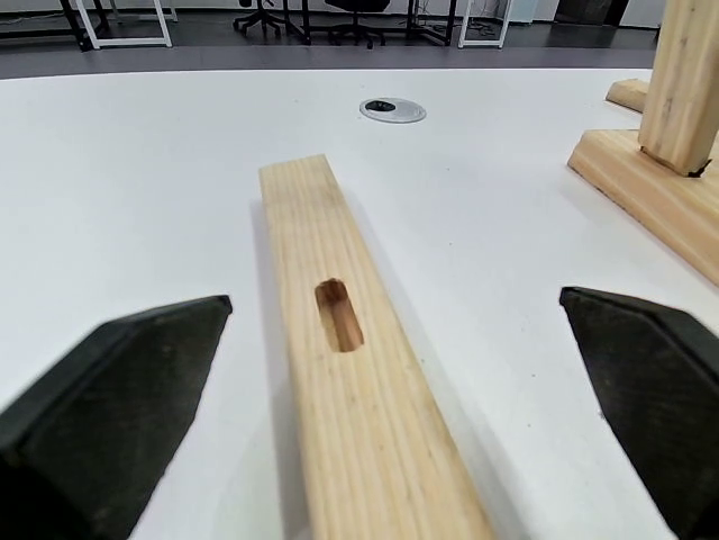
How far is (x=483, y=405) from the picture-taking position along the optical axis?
0.383 feet

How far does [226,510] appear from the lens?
87 millimetres

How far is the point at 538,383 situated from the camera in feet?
0.412

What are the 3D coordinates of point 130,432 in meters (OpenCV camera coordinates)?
(-0.045, 0.026, 0.061)

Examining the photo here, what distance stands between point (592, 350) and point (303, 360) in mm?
78

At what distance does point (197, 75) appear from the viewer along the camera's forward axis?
32.8 cm

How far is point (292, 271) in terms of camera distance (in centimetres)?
13.3

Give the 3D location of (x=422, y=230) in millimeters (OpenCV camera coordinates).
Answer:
(24, -32, 191)

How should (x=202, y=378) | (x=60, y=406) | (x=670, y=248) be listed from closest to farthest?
(x=60, y=406) < (x=202, y=378) < (x=670, y=248)

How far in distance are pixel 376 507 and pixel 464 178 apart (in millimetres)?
215

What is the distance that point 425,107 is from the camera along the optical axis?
329 millimetres

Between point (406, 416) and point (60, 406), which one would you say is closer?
point (60, 406)

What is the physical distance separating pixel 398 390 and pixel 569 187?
0.709 ft

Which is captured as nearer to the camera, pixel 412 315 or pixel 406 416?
pixel 406 416

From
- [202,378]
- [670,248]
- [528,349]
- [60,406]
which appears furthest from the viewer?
[670,248]

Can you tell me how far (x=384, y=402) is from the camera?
0.092m

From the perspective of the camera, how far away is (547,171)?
10.06 inches

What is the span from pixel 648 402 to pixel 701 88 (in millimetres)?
205

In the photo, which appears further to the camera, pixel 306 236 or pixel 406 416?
pixel 306 236

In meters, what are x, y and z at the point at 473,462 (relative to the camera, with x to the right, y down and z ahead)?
(0.027, 0.052, 0.101)

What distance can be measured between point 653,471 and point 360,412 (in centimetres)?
6.3

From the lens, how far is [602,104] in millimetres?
388
